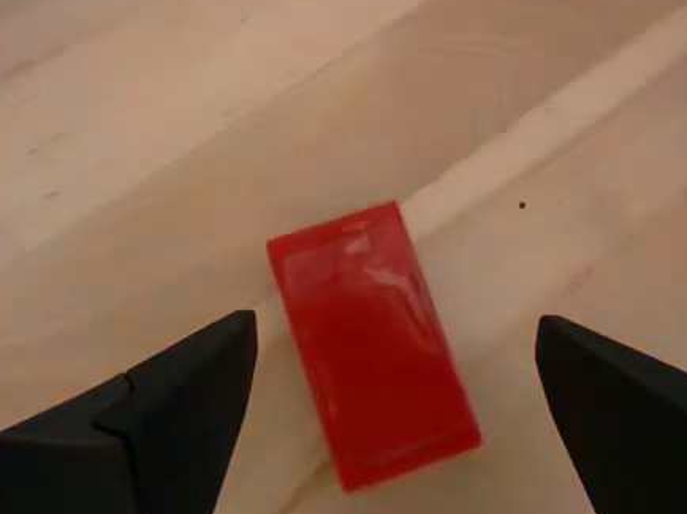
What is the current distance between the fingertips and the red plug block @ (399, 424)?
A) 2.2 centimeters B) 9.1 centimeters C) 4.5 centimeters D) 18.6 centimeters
A
